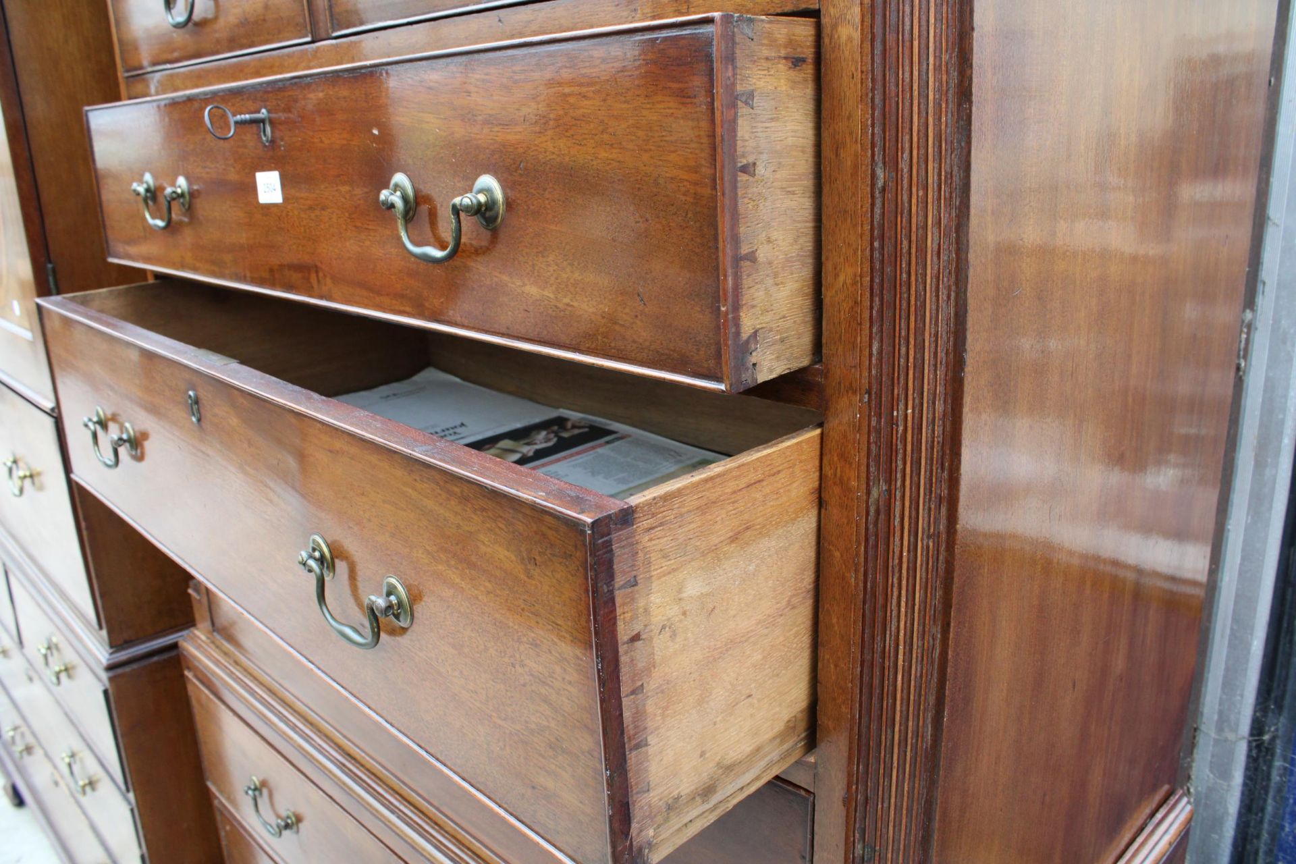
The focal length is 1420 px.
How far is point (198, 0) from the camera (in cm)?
157.6
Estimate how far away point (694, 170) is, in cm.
97.3
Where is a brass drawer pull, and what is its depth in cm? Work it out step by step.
Position in the image: (464, 204)
Endpoints: (384, 208), (503, 208)
Size in the image = 503 - 384 = 119 px
Physical size ≈ 9.5 cm
Distance = focal length * physical size / size in the image = 1420 * 9.5 / 119 = 113.4 cm
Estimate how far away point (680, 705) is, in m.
1.01
